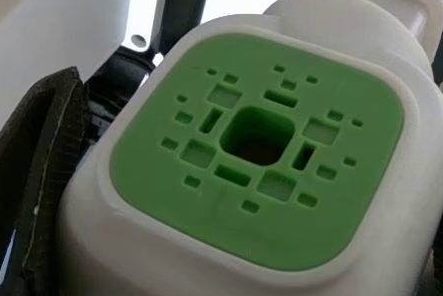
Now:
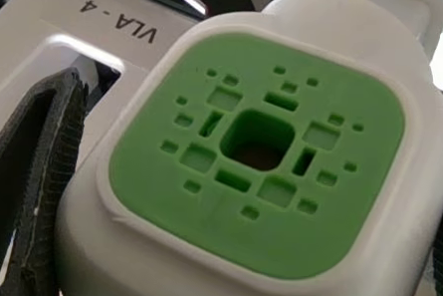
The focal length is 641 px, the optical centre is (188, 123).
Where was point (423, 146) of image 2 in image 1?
moved
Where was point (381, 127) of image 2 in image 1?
moved
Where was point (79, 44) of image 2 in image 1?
out of view
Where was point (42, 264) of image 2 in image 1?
on the gripper
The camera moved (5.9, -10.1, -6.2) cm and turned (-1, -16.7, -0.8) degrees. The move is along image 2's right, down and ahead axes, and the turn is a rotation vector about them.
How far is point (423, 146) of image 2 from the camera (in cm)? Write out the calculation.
In image 1: it moved, so can't triangulate
Estimated depth ~ 9.5 cm
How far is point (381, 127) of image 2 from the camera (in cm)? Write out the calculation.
In image 1: it moved, so can't triangulate
Estimated depth ~ 9.5 cm
